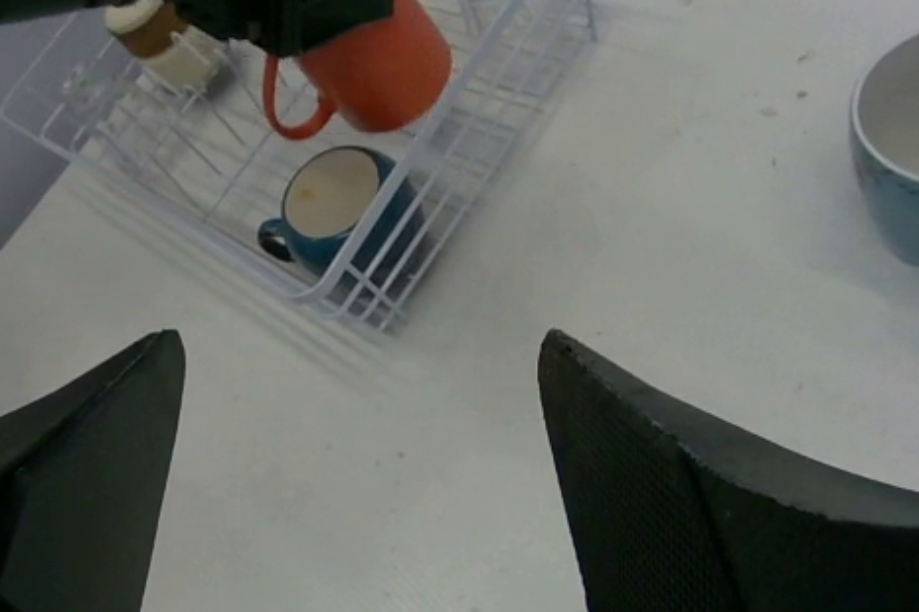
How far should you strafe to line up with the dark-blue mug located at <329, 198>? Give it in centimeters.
Left: 1.9 cm
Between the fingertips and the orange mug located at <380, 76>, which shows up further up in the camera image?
The orange mug located at <380, 76>
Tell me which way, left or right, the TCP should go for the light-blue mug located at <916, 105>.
Right
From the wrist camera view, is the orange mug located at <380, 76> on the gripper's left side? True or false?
False
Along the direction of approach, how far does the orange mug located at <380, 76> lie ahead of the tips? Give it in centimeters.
Roughly 27.1 cm
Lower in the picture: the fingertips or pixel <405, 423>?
Pixel <405, 423>
